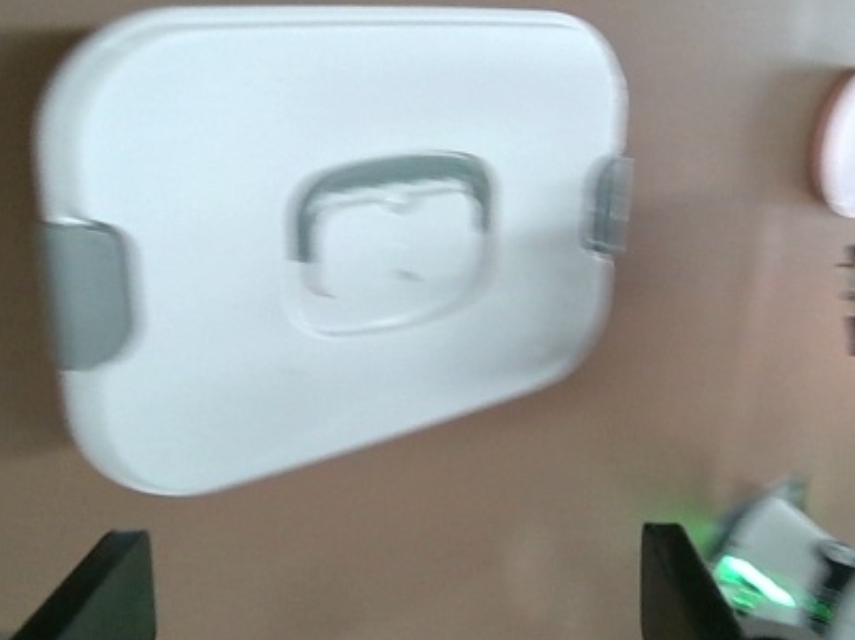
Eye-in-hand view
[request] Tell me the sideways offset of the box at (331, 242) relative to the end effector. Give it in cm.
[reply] Left by 5.3 cm
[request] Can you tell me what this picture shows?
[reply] It shows a slightly blurry view of a brown surface with a white, rounded-corner lidded item with grey clips, two dark gripper jaws at the bottom edge, and a few partly visible things on the right.
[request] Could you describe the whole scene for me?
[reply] A large white item with rounded corners, grey side clips and a recessed handle-like shape in its middle sits on a plain brown surface. Two dark gripper jaws poke in from the bottom, and near the right one is a pale device with a bright green light. At the right edge, part of a round white item with a brownish rim and some small dark prongs or bars can be seen.
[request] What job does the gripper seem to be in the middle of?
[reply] Possibly approaching something to pick up
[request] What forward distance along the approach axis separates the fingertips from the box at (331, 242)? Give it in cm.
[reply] 26.6 cm
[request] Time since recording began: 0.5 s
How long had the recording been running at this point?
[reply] 0.5 s
